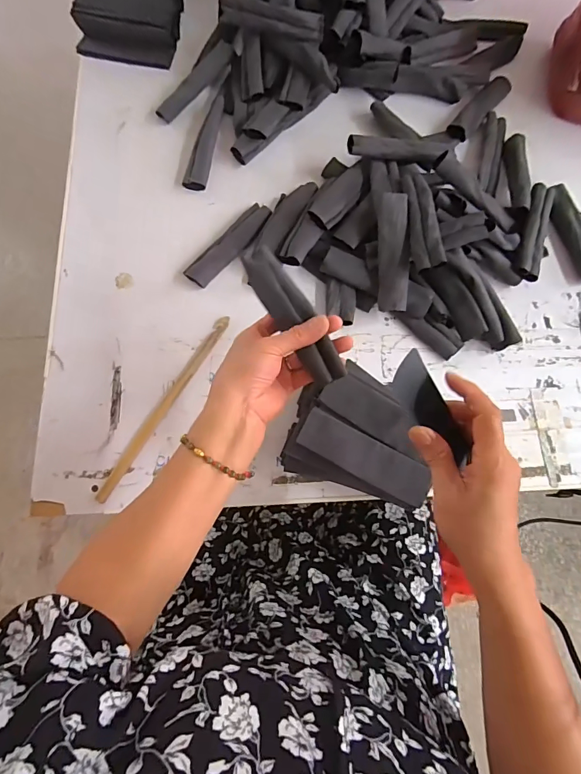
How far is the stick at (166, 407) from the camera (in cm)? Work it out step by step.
Endpoints: (225, 317), (97, 502)
True size ≈ 27.9 cm
Apparent size = √((225 − 97)² + (502 − 317)²) = 225 px
Focal length ≈ 410 px
Distance from the camera = focal length × true size / apparent size = 410 × 27.9 / 225 = 50.8 cm
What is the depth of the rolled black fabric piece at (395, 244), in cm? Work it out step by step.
Endpoints: (394, 193), (393, 312)
True size ≈ 15.3 cm
Apparent size = √((394 − 393)² + (312 − 193)²) = 119 px
Distance from the camera = focal length × true size / apparent size = 410 × 15.3 / 119 = 52.7 cm
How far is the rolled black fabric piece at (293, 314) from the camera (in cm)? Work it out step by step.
Endpoints: (251, 248), (334, 380)
True size ≈ 14.6 cm
Apparent size = √((334 − 251)² + (380 − 248)²) = 156 px
Distance from the camera = focal length × true size / apparent size = 410 × 14.6 / 156 = 38.4 cm
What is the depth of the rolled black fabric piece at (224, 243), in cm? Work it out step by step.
Endpoints: (192, 282), (267, 208)
True size ≈ 14.6 cm
Apparent size = √((267 − 192)² + (282 − 208)²) = 105 px
Distance from the camera = focal length × true size / apparent size = 410 × 14.6 / 105 = 57.0 cm
